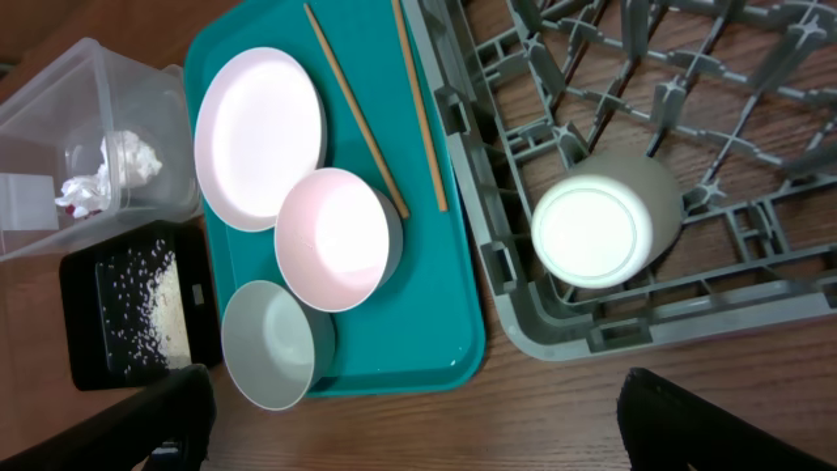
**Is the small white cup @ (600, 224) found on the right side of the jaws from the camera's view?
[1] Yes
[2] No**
[1] Yes

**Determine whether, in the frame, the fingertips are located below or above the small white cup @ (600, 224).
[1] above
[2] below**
[2] below

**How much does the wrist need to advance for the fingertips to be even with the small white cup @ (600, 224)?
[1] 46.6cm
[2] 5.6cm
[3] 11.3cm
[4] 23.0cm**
[3] 11.3cm

